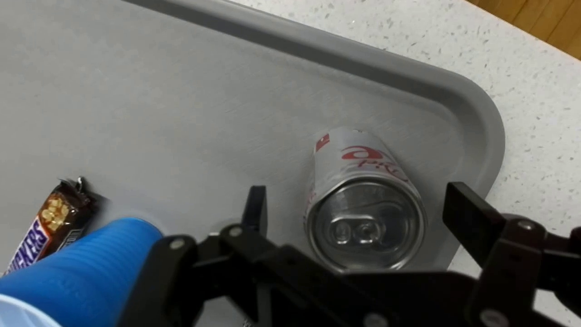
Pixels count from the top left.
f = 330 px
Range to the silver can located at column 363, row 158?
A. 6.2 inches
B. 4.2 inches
A
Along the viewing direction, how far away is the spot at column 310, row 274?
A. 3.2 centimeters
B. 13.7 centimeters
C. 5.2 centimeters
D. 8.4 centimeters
D
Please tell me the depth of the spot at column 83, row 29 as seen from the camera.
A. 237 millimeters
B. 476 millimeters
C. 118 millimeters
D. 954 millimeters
A
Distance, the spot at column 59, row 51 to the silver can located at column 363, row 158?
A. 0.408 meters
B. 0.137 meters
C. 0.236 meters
C
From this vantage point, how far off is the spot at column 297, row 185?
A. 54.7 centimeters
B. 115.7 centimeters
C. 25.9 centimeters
C
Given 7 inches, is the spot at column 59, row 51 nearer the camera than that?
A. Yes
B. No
B
